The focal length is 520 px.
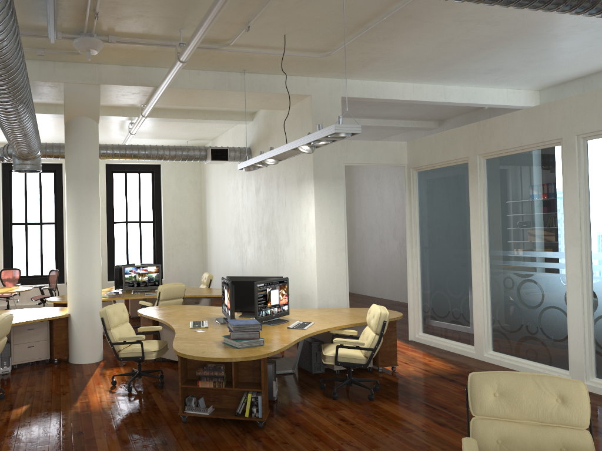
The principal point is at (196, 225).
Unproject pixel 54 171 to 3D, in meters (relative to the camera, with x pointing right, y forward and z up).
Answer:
(-3.94, 14.46, 1.49)

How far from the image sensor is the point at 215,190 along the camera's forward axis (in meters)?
13.8

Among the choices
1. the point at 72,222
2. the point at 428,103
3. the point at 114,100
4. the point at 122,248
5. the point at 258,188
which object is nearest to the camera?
the point at 72,222

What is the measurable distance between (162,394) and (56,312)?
2.69 m

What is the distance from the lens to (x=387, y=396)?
5920mm

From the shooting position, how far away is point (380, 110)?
1099 centimetres

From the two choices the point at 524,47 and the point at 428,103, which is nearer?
the point at 524,47

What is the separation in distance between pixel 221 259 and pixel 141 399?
758cm

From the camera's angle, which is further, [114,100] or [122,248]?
[122,248]

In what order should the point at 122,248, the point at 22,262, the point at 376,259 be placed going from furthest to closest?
1. the point at 122,248
2. the point at 22,262
3. the point at 376,259

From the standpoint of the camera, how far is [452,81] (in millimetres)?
8980

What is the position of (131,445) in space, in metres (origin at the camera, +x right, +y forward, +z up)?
(-0.59, 4.70, -1.99)

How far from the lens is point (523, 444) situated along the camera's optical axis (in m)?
2.97

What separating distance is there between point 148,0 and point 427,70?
501 centimetres

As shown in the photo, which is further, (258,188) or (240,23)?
(258,188)

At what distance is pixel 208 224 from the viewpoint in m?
14.5

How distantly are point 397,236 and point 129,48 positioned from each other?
966 cm

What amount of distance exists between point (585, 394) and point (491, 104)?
26.0 ft

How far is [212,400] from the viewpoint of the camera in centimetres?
540

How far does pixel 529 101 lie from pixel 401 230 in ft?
15.7

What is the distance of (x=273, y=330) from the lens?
20.1 feet

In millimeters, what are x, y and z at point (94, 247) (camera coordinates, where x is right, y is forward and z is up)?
(-1554, 7904, -334)

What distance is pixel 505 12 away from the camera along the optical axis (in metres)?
6.17
